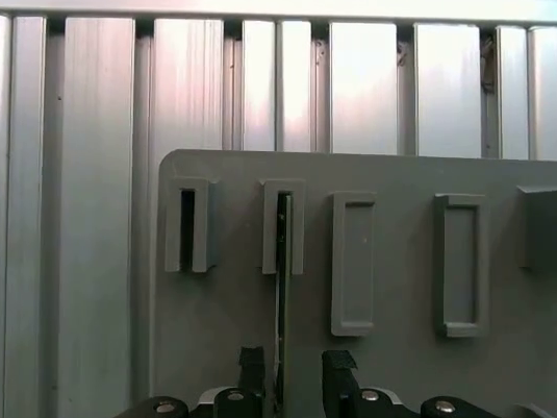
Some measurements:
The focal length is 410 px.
Find the distance between the spot at (222, 133) and the camera. Reply in plain English.
=> Close to 185 millimeters.
Let me check the distance from the spot at (517, 242) to the grey tray at pixel (405, 368). Reply in plain English.
=> That's roughly 74 millimeters.
How far back from the lens is the spot at (521, 164)? Reply in plain English.
=> 186 millimeters, roughly.
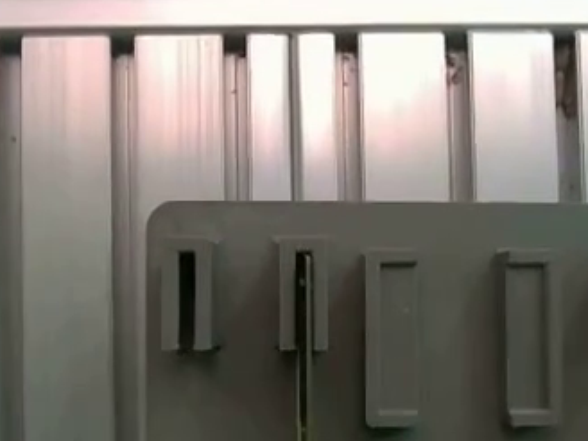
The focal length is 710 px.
Find the distance between the spot at (456, 113) and the camera. Reply in plain English.
=> Close to 262 millimeters.
Let me check the distance from the spot at (54, 112) to the spot at (493, 393). Reply in plain English.
=> That's roughly 181 millimeters.
How far back from the lens is the spot at (499, 205)? Reply in plain English.
=> 247 millimeters, roughly.
